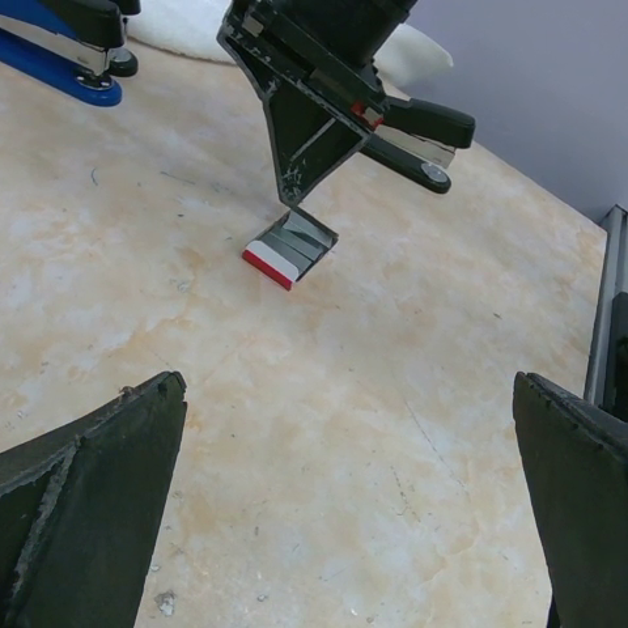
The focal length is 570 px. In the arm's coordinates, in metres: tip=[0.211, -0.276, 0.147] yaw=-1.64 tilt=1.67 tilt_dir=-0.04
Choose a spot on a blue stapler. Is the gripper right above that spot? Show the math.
Blue stapler: pixel (54, 38)
Where the gripper would land: (229, 577)
Gap right in the picture ~ -0.182 m
Gap up in the picture ~ 0.314 m
Picture right, in the arm's axes = (cos(yaw), sin(yaw)) = (cos(-1.64), sin(-1.64)) = (-0.069, -0.998)
Picture up, in the arm's axes = (-sin(yaw), cos(yaw)) = (0.998, -0.069)
Move = gap right * picture right + gap up * picture up = -0.182 * (-0.069, -0.998) + 0.314 * (0.998, -0.069) = (0.326, 0.160) m
Goal = tip + move = (0.211, -0.276) + (0.326, 0.160) = (0.537, -0.116) m
Length of the move = sqrt(0.326**2 + 0.160**2) = 0.363 m
Lined up (within 0.02 m)? 0.363 >= 0.02, so no
